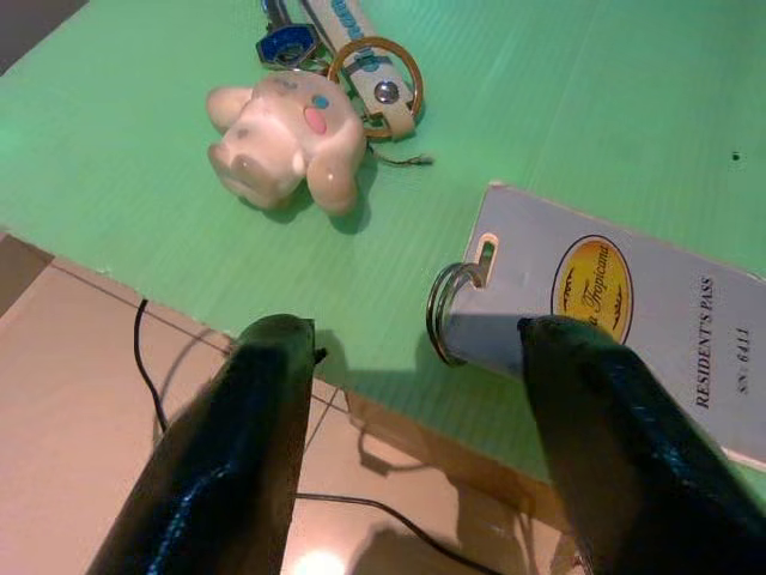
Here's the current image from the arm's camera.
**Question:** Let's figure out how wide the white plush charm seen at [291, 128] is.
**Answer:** My estimate is 3.6 cm.

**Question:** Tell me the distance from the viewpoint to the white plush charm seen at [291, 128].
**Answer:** Somewhere near 12.2 cm.

